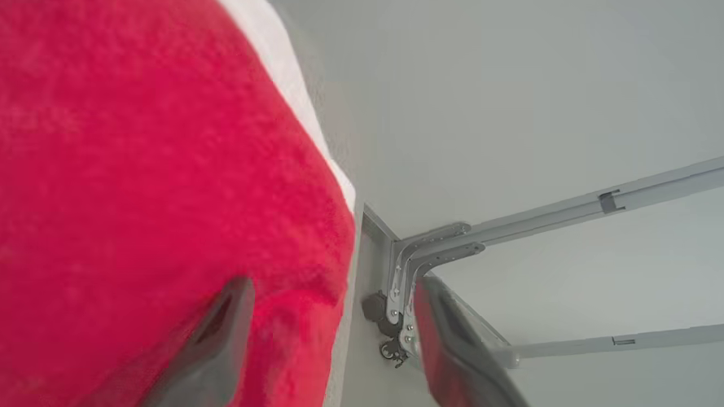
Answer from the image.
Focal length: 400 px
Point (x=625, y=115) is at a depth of 668 millimetres.
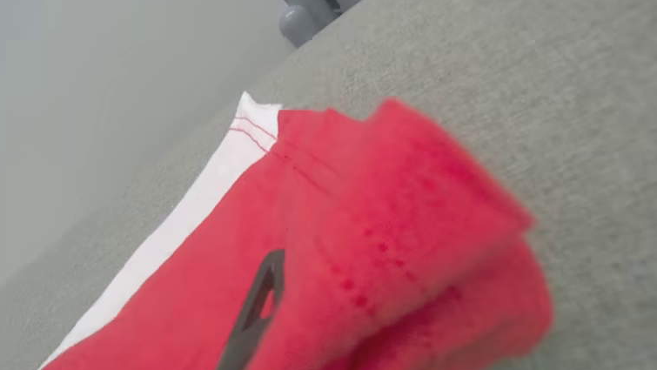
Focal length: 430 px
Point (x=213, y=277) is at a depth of 147 millimetres.
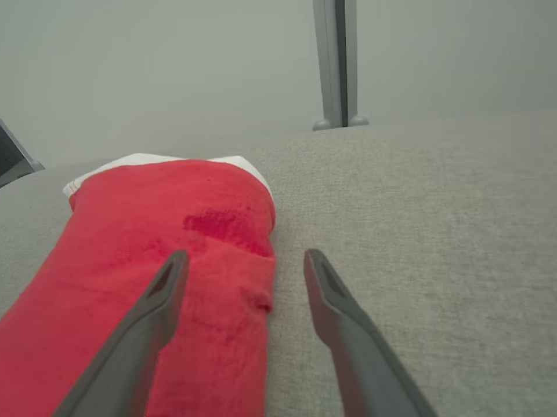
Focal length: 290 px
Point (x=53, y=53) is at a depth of 644 millimetres.
